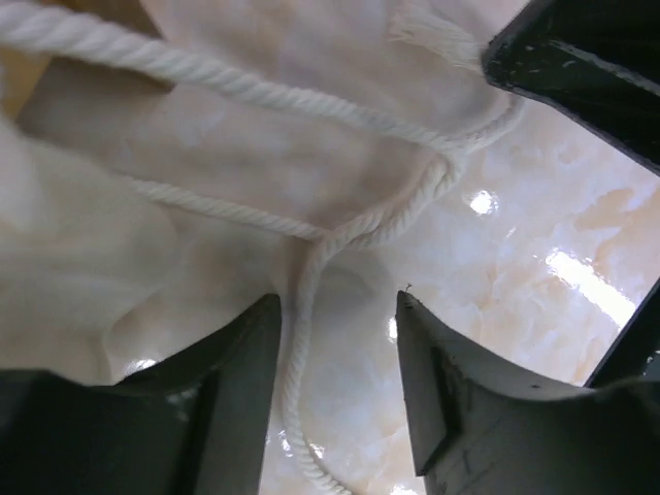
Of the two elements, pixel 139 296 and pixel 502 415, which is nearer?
pixel 502 415

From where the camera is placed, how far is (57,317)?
0.431ft

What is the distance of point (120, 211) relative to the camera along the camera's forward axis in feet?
0.445

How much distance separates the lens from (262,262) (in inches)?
5.91

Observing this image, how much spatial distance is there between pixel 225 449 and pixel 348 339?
88mm

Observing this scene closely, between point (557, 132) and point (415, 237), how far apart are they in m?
0.073

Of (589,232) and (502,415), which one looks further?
(589,232)

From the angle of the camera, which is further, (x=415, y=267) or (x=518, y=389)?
(x=415, y=267)

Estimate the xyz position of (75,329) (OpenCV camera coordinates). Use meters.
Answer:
(-0.089, 0.028, 0.137)

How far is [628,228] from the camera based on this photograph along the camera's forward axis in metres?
0.175

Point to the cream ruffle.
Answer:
(83, 268)

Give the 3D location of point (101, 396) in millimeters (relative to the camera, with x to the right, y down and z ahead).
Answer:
(-25, 16, 42)

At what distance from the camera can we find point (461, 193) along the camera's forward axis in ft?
0.522

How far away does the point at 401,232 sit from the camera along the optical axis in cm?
15.7

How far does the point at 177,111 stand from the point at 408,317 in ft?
0.337

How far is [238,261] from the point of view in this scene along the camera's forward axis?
0.487 ft

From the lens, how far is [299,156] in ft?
0.481

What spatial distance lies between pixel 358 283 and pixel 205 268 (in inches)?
2.27

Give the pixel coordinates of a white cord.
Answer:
[310,231]
